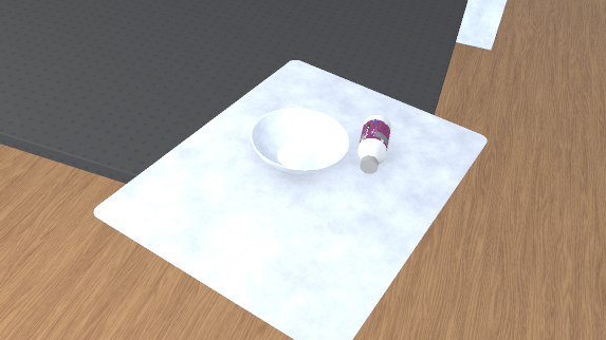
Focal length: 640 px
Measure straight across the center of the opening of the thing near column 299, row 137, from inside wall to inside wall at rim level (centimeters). 16.5
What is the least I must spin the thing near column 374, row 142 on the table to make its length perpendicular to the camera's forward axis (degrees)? 78
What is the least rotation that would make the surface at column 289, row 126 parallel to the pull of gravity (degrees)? 51
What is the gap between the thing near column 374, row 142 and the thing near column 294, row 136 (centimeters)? 2.1
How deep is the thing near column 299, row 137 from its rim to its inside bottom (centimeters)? 4.2
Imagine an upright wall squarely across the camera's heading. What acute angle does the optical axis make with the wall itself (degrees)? 49
